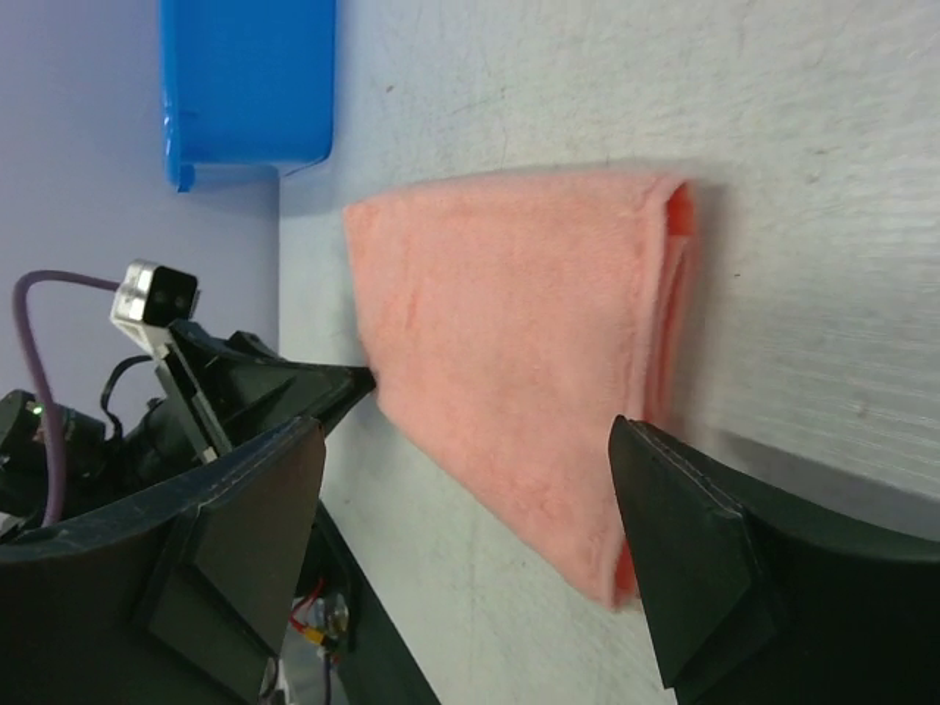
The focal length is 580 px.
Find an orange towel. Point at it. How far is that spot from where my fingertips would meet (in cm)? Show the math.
Where the fingertips would meet: pixel (455, 423), depth ≈ 14.9 cm
Orange towel: pixel (520, 294), depth ≈ 20.7 cm
Forward = object depth − fingertip depth = 20.7 − 14.9 = 5.8 cm
Right of the fingertips ≈ 2.2 cm
Down from the fingertips ≈ -3.9 cm
Straight-line distance = √(forward² + right² + down²) = √(5.8² + 2.2² + (-3.9)²) = 7.3 cm
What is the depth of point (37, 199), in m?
0.64
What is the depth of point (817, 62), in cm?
12.7
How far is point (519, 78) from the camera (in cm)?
23.6
